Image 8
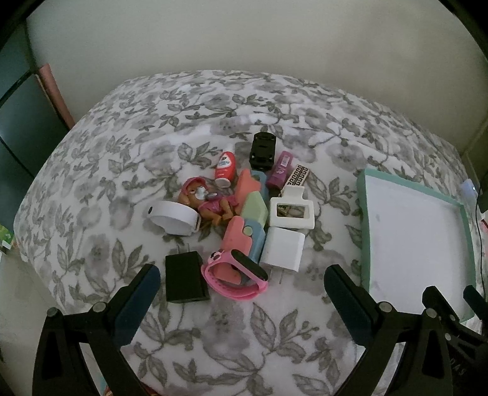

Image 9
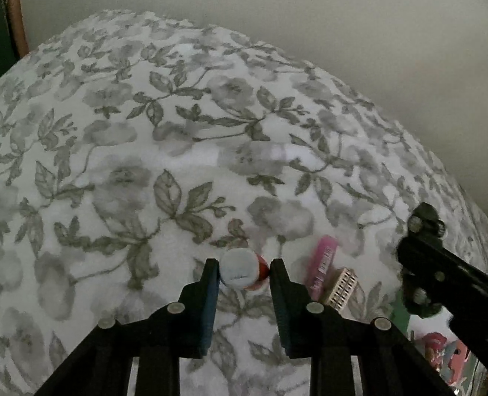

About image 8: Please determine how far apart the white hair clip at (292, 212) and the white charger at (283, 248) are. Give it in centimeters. ~6.2 cm
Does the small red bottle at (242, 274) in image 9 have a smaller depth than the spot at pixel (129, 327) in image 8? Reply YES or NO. NO
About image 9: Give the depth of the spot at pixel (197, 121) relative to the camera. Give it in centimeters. ~24.7 cm
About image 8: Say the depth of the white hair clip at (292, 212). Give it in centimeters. ~23.9 cm
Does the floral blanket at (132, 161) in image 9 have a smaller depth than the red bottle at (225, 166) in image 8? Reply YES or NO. YES
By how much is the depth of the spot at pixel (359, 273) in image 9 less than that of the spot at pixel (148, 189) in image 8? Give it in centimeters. 5.7 cm
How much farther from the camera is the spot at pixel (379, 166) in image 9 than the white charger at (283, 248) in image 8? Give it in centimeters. 9.7 cm
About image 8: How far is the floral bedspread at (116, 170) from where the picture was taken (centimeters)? ~29.5 cm
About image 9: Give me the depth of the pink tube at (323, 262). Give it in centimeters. ~19.6 cm
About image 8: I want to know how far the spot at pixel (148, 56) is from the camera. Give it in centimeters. ~50.5 cm
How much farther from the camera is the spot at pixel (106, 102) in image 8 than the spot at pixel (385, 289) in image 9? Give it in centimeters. 27.0 cm
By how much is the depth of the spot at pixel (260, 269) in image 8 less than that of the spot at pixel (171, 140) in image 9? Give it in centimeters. 5.0 cm
